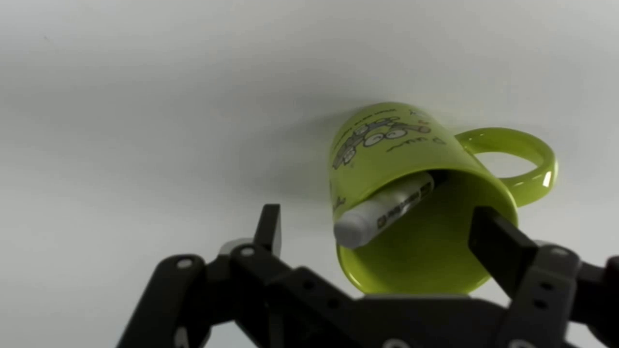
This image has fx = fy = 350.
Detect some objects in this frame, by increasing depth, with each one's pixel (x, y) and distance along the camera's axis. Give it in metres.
- white marker: [360, 224]; 0.139 m
- green mug: [426, 250]; 0.209 m

